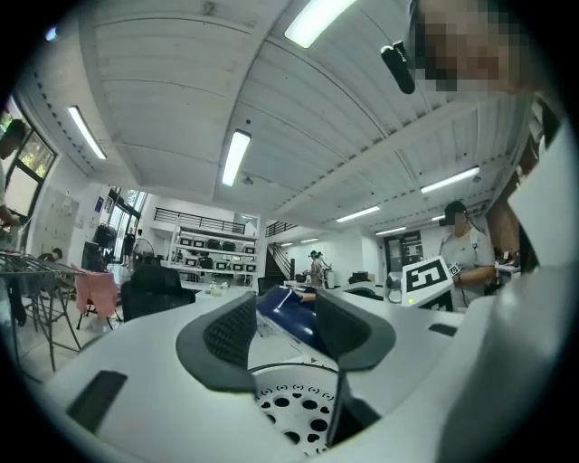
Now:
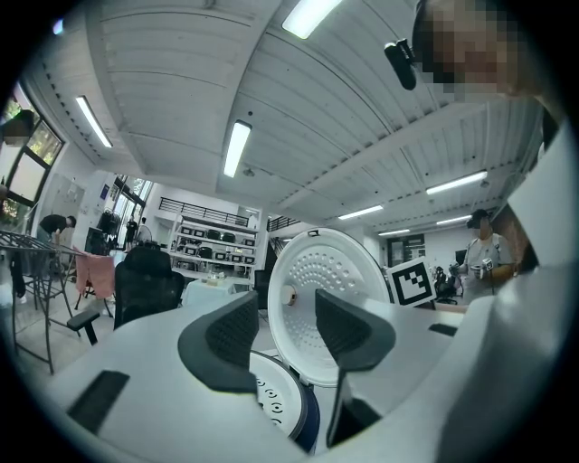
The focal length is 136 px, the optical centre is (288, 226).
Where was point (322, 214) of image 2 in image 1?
[319, 218]
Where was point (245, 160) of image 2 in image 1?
[244, 169]
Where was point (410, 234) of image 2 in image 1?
[406, 232]
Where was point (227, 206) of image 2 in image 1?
[223, 214]
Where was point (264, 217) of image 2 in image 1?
[263, 224]
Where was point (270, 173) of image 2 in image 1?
[267, 180]
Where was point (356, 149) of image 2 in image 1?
[353, 154]
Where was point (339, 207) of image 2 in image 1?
[336, 210]
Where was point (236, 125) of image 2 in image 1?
[235, 134]
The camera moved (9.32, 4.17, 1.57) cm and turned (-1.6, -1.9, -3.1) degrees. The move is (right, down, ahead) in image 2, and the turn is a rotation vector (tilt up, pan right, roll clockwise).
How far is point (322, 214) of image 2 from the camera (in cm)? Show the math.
Match in image 1: (319, 218)
Lens distortion: small
Without the rotation = (319, 218) rotated by (1.6, 1.9, 3.1) degrees = (324, 216)
Parallax in x = 324 - 322 = 2 px, too small to triangulate
Depth ≈ 448.0 cm
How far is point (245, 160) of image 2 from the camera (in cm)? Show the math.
Match in image 1: (244, 169)
Lens distortion: too large to triangulate
Depth ≈ 227.6 cm
